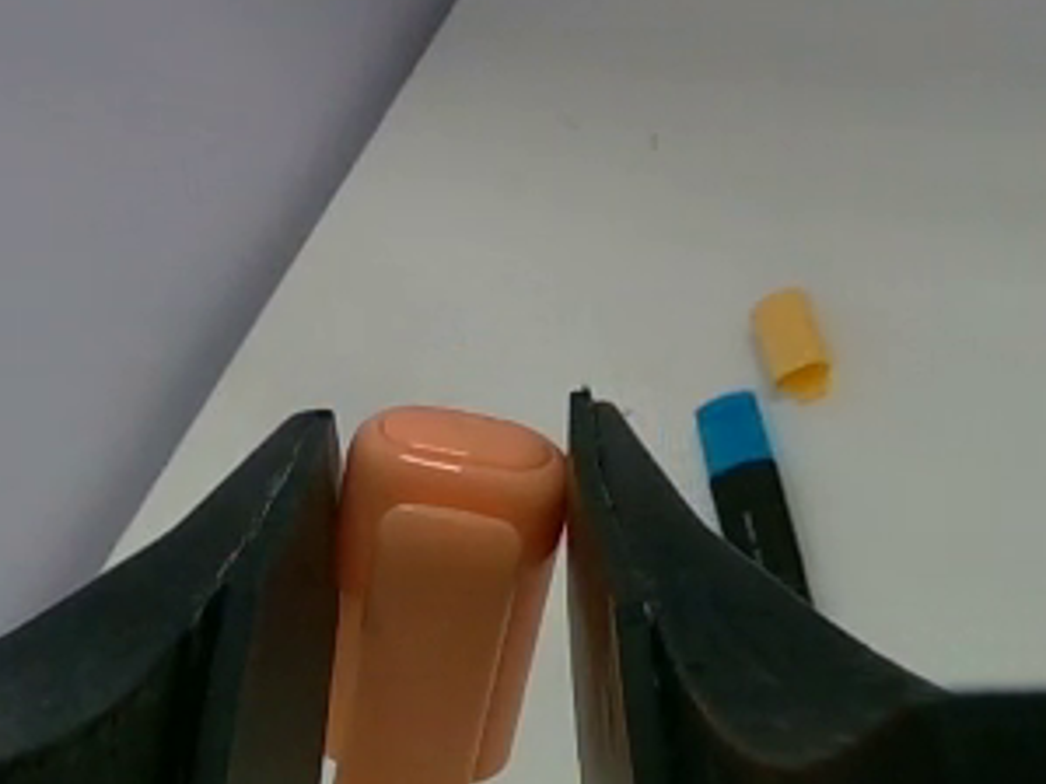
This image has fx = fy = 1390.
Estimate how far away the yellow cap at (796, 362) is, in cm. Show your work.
Real size ~ 4.6 cm
Opposite edges: (773, 291), (809, 401)
Apparent size = sqrt((809 - 773)**2 + (401 - 291)**2) = 116 px
Distance = focal length * real size / apparent size = 1390 * 4.6 / 116 = 55.1 cm
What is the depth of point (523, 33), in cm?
75.6
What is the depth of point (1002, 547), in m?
0.466
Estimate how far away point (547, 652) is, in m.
0.529
